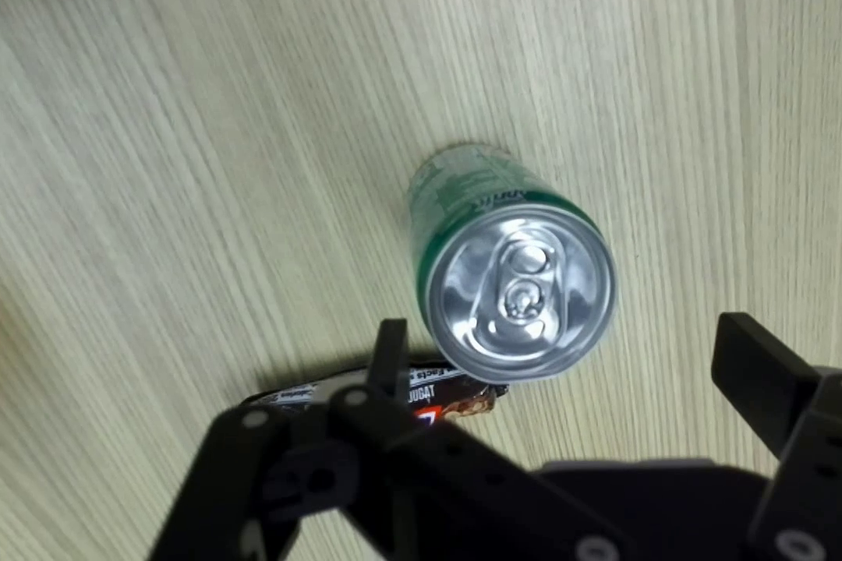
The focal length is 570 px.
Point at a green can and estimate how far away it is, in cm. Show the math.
Location: (510, 252)
Edge pixels: (416, 274), (607, 247)
Span in pixels = √((607 − 416)² + (274 − 247)²) = 193 px
Real span ≈ 5.2 cm
Depth = focal length × real span ÷ span in pixels = 570 × 5.2 ÷ 193 = 15.4 cm
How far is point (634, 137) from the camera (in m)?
0.250
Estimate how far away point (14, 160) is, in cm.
22.4
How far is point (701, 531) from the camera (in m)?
0.084
